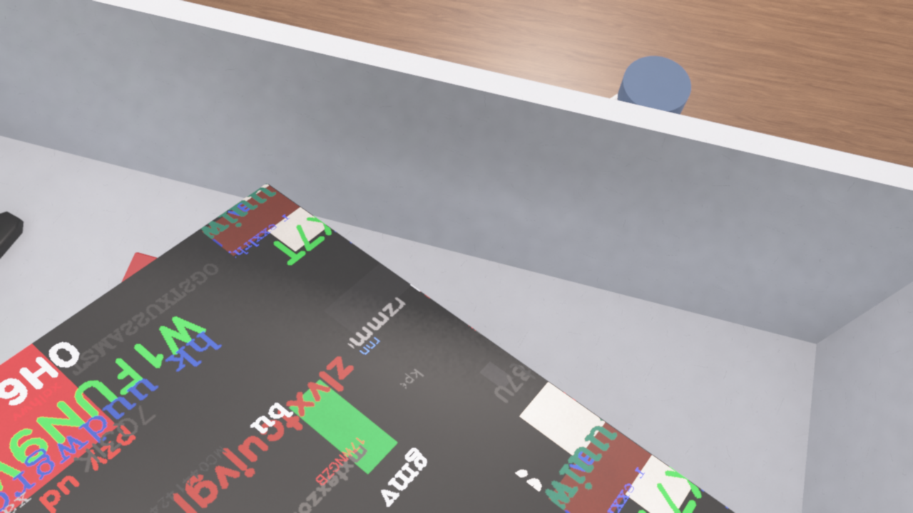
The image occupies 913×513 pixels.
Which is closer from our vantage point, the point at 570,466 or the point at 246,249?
the point at 570,466

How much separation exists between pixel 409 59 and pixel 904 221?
0.211 metres

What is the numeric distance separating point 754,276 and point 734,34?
1.402 metres

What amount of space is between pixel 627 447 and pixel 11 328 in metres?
0.359

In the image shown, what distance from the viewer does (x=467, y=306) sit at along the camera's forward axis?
17.34 inches

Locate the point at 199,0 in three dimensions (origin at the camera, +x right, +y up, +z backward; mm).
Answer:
(-565, 563, -1642)

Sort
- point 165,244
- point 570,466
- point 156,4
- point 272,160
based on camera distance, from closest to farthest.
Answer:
point 570,466, point 156,4, point 272,160, point 165,244

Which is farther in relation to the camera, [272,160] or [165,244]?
[165,244]

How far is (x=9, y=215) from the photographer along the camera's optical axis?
45.4cm

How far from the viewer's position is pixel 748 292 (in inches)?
15.62

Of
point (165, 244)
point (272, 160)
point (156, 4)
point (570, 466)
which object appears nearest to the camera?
point (570, 466)

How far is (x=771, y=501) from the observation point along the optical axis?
0.398 meters

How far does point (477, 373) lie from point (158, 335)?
0.123 meters

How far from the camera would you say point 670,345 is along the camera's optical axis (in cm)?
43.2

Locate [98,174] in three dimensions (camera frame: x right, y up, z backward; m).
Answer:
(-0.227, 0.052, -0.474)

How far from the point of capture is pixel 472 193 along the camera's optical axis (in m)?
0.381

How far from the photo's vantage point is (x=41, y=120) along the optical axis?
0.445m

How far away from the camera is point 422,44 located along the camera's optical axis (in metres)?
1.598

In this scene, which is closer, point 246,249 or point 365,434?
point 365,434

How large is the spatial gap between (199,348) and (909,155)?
1589 mm

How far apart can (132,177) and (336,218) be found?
0.444 feet

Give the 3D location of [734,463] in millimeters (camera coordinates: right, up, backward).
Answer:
(151, -112, -405)

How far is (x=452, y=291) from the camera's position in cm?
44.4
